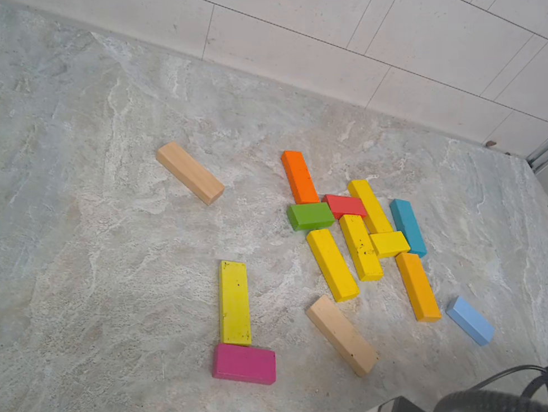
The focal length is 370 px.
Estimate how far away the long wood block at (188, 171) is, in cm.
43.9
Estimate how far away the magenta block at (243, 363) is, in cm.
35.2
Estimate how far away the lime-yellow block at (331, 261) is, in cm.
42.8
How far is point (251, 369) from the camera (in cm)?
35.0
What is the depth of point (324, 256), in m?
0.446
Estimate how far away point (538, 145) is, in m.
0.806
